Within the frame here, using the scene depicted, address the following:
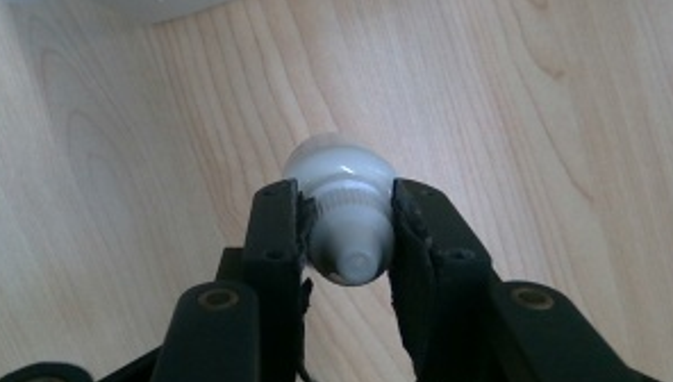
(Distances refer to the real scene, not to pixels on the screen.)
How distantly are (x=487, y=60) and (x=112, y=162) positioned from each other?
0.185 metres

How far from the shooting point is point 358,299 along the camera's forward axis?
0.829 ft

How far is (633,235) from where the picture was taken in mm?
264

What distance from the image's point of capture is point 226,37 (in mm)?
224

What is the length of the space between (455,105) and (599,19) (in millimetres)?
79

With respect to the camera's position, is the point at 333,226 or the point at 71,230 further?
the point at 71,230

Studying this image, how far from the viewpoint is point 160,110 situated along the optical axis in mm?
226

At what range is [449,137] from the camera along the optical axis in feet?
0.800

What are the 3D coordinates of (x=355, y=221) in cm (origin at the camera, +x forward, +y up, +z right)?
(9.7, -0.6, 0.4)

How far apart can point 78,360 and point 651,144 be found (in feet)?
1.015

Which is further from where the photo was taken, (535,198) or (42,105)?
(535,198)

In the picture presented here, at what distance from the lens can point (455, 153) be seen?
0.246 meters

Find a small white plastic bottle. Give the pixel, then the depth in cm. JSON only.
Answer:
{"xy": [342, 205], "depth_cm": 10.1}

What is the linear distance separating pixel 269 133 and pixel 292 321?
0.534ft

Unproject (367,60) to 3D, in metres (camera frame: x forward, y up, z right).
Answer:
(0.233, 0.061, 0.014)

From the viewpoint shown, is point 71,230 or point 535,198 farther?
point 535,198

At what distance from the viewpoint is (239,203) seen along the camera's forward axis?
0.779ft

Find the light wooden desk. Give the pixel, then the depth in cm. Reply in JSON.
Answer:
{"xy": [596, 94], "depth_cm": 24.9}

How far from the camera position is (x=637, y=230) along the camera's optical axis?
264 mm
